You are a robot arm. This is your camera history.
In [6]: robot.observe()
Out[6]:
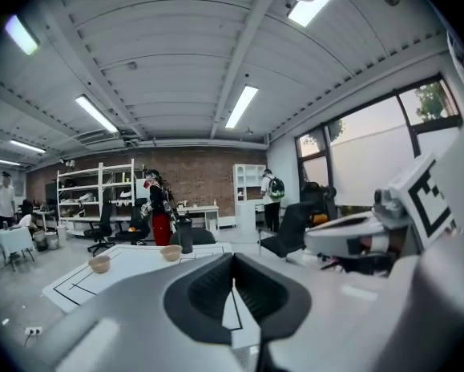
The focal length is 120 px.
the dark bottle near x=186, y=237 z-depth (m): 0.6
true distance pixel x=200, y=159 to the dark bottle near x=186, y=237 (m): 3.1
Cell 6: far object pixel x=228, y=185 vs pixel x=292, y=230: pixel x=228, y=185
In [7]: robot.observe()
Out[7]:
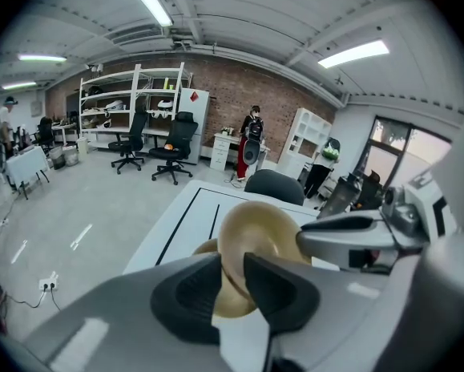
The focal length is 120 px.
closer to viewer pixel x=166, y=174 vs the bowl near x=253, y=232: bowl near x=253, y=232
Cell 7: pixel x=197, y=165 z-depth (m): 2.6
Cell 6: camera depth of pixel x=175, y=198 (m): 3.2
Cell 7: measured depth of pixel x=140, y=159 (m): 2.2
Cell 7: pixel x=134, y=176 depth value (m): 1.7
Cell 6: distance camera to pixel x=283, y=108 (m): 2.3
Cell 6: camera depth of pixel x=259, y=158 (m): 4.0
